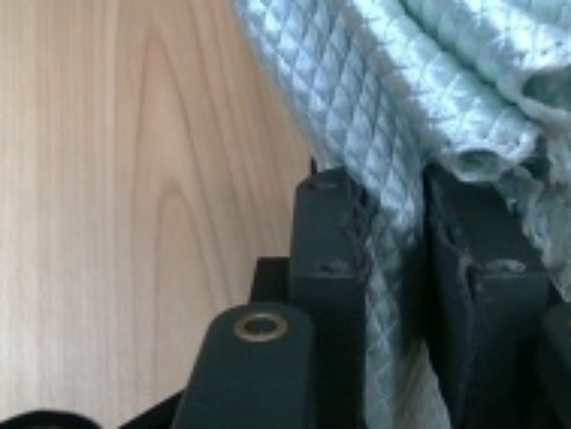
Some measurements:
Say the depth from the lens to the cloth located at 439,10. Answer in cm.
8.4 centimeters.

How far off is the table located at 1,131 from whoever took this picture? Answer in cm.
18.5 centimeters.

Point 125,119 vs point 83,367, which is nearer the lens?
Point 83,367.

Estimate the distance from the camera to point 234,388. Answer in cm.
6.2 centimeters.

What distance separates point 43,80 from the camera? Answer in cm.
19.0 centimeters.

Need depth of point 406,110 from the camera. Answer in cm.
8.8 centimeters.

